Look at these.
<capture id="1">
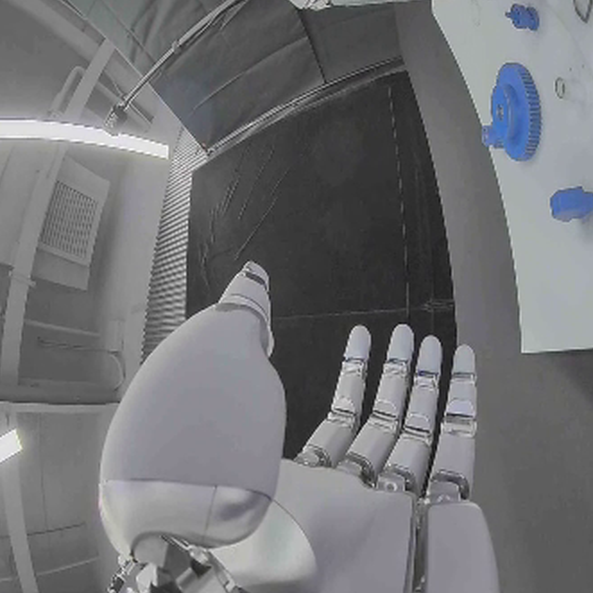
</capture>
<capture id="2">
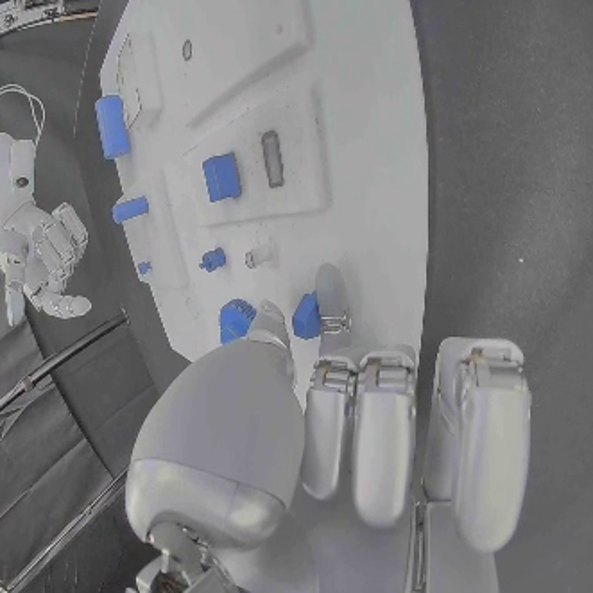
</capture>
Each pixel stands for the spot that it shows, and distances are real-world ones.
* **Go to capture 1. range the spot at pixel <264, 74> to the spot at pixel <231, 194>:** 0.56 metres
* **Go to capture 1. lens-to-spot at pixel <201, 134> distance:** 1.38 metres
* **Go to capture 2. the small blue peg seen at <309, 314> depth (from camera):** 0.14 metres
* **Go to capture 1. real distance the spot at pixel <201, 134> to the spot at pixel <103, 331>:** 1.77 metres
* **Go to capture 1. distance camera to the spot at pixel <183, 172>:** 1.58 metres
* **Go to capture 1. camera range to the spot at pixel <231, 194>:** 1.22 metres
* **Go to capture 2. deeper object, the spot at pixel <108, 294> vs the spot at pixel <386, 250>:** The spot at pixel <108, 294>
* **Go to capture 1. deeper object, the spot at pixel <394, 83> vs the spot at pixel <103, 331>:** The spot at pixel <103, 331>
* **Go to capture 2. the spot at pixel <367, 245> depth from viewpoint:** 0.12 metres
